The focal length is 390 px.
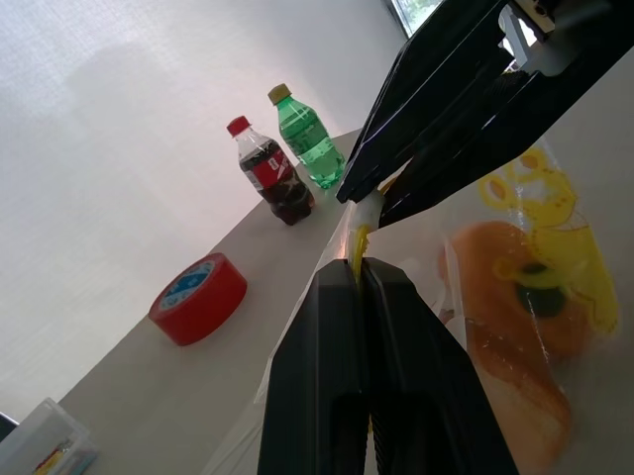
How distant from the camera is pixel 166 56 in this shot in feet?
2.532

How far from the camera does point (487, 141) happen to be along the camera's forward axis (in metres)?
0.096

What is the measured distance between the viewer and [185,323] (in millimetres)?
439

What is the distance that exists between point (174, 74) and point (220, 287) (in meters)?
0.540

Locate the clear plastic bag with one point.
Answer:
(495, 298)

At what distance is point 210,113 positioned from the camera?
32.82 inches

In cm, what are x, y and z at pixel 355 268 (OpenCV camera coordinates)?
(0.9, 0.7, 8.8)

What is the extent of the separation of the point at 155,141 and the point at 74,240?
238mm

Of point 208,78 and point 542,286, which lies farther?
point 208,78

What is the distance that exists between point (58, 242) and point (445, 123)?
0.739 meters

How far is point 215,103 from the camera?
2.754 ft

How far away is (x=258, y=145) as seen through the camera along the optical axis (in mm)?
514

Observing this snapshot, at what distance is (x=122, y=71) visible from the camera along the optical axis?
0.721 m

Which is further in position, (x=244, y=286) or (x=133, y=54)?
(x=133, y=54)

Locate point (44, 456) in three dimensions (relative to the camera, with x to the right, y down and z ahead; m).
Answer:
(-0.263, 0.212, 0.376)

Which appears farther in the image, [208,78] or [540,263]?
[208,78]

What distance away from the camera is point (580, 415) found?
0.510ft

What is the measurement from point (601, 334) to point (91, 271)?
2.444 feet
